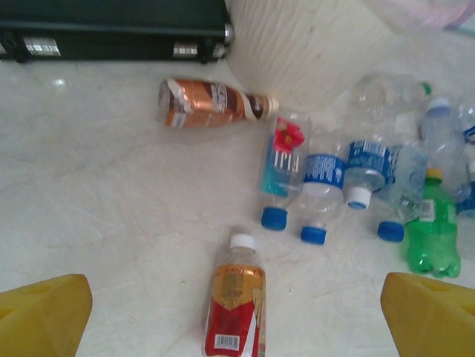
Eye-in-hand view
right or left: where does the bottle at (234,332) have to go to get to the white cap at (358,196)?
right
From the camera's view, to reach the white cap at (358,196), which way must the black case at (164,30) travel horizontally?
right
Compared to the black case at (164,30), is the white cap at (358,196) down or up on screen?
down
